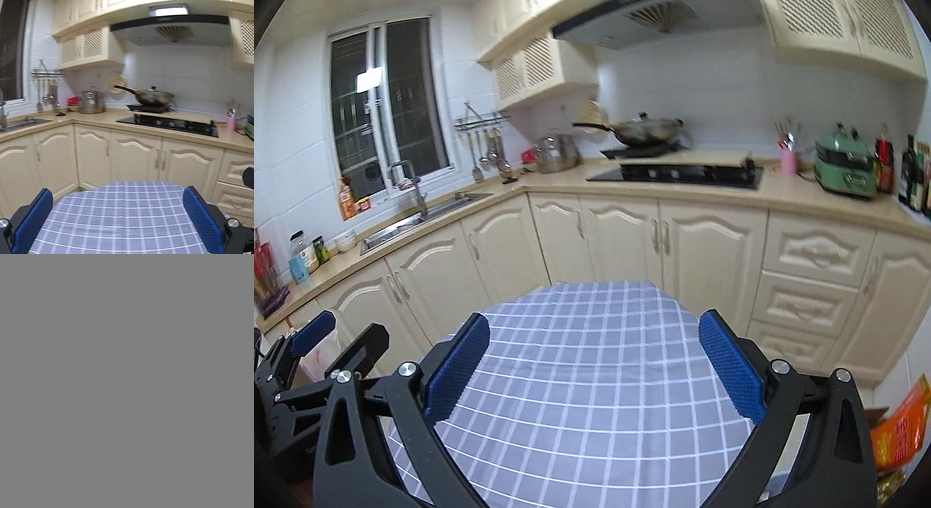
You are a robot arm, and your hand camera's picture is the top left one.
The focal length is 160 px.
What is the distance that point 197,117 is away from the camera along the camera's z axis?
3.760ft

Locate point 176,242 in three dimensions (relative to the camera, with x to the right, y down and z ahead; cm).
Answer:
(12.2, 26.3, 29.3)

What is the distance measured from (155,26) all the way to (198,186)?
1.15 metres

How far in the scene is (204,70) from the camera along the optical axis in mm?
1275

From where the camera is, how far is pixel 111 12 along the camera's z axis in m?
1.16

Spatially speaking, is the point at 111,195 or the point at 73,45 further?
the point at 73,45

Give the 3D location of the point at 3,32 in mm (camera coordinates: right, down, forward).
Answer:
(-1269, -1068, 1106)

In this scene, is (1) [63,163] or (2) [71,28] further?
(2) [71,28]

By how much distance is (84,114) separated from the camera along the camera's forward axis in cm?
164.1

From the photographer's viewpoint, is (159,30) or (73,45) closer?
(159,30)

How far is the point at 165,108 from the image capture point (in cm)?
126.2

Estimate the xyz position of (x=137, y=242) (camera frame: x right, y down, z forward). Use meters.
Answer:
(0.029, 0.261, 0.298)

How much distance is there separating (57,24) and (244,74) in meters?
2.00

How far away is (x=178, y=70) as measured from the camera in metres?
1.40

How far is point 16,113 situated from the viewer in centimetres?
140.3

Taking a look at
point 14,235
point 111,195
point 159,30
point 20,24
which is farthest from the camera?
point 20,24

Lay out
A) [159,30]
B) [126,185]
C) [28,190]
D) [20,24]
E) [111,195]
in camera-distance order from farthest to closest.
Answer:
[20,24]
[159,30]
[28,190]
[126,185]
[111,195]

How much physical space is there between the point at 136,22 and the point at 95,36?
0.56 meters

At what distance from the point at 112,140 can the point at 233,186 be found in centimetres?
92.6

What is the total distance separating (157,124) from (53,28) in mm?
1650

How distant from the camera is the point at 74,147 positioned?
142.0cm

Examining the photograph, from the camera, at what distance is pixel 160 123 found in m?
1.12

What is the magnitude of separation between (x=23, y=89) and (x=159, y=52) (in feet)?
4.82
